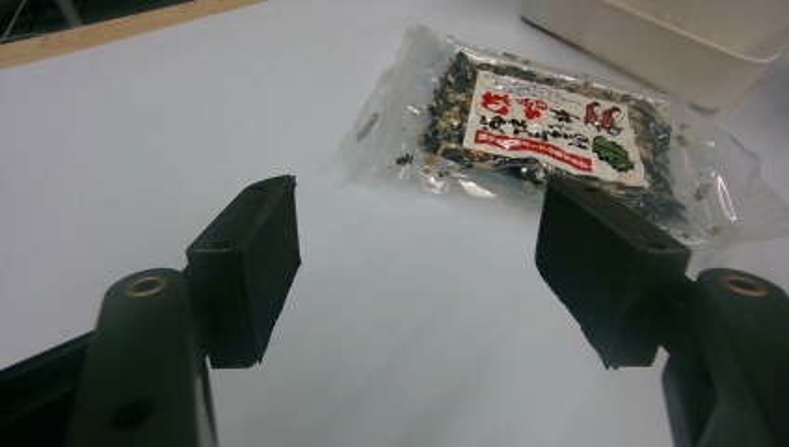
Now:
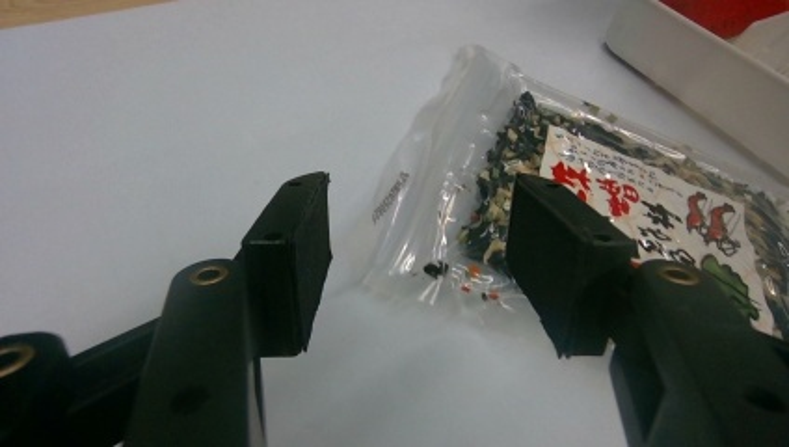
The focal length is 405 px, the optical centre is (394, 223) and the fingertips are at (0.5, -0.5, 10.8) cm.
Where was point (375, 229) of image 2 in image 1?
[360, 146]
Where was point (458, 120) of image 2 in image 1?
[410, 74]
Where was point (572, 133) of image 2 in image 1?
[496, 73]
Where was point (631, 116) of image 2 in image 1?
[542, 59]
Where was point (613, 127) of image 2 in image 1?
[528, 67]
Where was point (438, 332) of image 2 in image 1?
[412, 200]
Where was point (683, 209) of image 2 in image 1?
[582, 112]
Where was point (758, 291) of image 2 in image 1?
[635, 154]
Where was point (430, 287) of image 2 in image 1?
[403, 171]
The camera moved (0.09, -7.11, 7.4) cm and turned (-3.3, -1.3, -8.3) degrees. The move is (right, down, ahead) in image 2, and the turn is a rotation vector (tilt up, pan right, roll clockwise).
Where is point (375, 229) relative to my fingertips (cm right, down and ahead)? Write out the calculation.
Match in image 1: (360, 146)
Lens distortion: small
Without the rotation = (360, 146) rotated by (3.3, 1.3, 8.3) degrees = (382, 118)
Shift in y = 118 - 229 = -111 px
Pixels from centre = 118 - 223 = -105 px
Depth = (focal length * move down - pixels from centre * move ahead) / shift = (405 * (-7.11) - (-105) * 7.4) / (-111) = (-2879.55 - (-777)) / (-111) = -2102.55 / (-111) = 18.9 cm
Right of the camera = (x - centre x) * depth / focal length = (375 - 394) * 18.9 / 405 = -0.9 cm
Down from the camera = (y - centre y) * depth / focal length = (229 - 223) * 18.9 / 405 = 0.3 cm
From the fingertips = (right, down, depth) - fingertips = (-0.9, 0.3, 18.9) - (0.5, -0.5, 10.8) = (-1.4, 0.8, 8.1) cm
Between the fingers? no
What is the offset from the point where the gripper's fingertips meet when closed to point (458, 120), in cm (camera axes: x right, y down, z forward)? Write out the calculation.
Match in image 1: (410, 74)
Lens distortion: small
Without the rotation = (410, 74) rotated by (3.3, 1.3, 8.3) degrees = (443, 51)
Shift in y = 51 - 120 = -69 px
Pixels from centre = 51 - 223 = -172 px
Depth = (focal length * move down - pixels from centre * move ahead) / shift = (405 * (-7.11) - (-172) * 7.4) / (-69) = (-2879.55 - (-1272.8)) / (-69) = -1606.75 / (-69) = 23.3 cm
Right of the camera = (x - centre x) * depth / focal length = (458 - 394) * 23.3 / 405 = 3.7 cm
Down from the camera = (y - centre y) * depth / focal length = (120 - 223) * 23.3 / 405 = -5.9 cm
From the fingertips = (right, down, depth) - fingertips = (3.7, -5.9, 23.3) - (0.5, -0.5, 10.8) = (3.2, -5.4, 12.5) cm
Between the fingers? no
